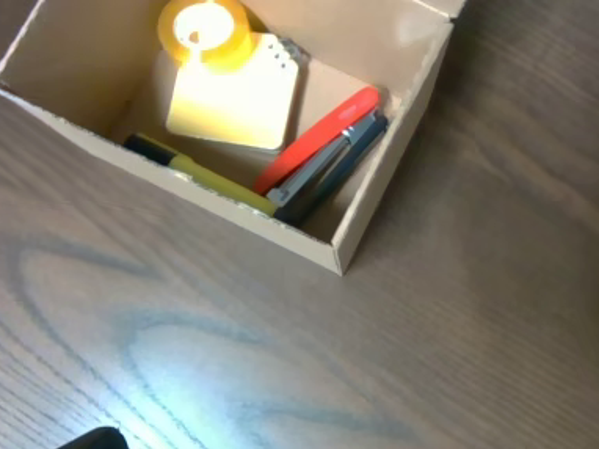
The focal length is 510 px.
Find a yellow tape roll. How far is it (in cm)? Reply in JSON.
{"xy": [206, 36], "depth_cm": 33.1}
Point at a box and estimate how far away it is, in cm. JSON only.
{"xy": [83, 68], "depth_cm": 29.5}
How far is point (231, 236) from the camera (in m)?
0.34
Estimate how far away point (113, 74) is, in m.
0.32
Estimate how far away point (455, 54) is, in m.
0.36
